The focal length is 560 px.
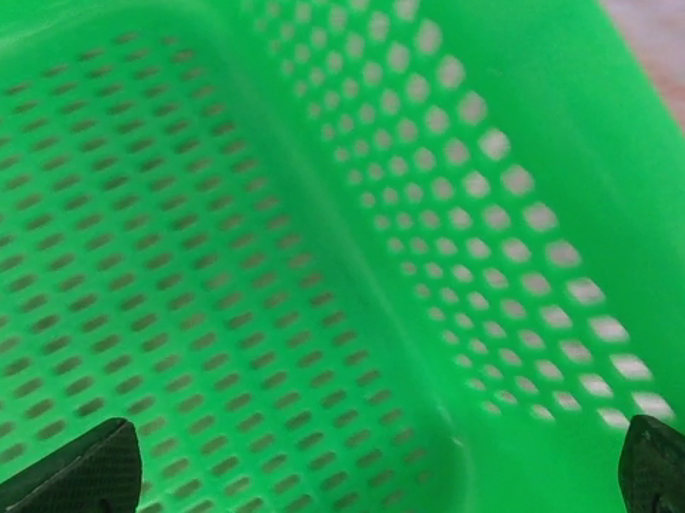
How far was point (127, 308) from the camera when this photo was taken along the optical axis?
0.164m

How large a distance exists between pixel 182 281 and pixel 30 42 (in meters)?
0.085

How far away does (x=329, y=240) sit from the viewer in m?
0.170

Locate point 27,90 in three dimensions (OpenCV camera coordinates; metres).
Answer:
(-0.093, -0.049, 0.167)

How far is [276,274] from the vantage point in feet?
0.551

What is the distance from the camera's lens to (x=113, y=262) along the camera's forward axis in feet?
0.541

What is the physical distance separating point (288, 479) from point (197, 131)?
0.348 ft

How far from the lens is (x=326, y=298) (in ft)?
0.552

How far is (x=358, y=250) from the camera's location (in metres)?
0.170

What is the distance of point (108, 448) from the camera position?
0.087 metres

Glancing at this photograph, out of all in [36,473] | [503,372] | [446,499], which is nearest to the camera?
[36,473]

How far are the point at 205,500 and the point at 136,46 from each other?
136 mm

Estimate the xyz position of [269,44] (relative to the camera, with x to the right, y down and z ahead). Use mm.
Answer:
(-21, -62, 164)

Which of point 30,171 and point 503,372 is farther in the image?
point 30,171

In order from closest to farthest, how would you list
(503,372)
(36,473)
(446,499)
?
(36,473), (503,372), (446,499)

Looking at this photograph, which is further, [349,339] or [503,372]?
[349,339]

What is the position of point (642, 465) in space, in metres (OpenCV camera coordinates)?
(0.047, 0.033, 0.086)

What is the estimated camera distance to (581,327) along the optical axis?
0.374ft

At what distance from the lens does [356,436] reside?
0.164 meters

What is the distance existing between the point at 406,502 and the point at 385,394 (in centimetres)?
3.2

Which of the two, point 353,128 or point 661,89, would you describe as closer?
point 353,128

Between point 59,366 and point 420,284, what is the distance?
0.344 feet
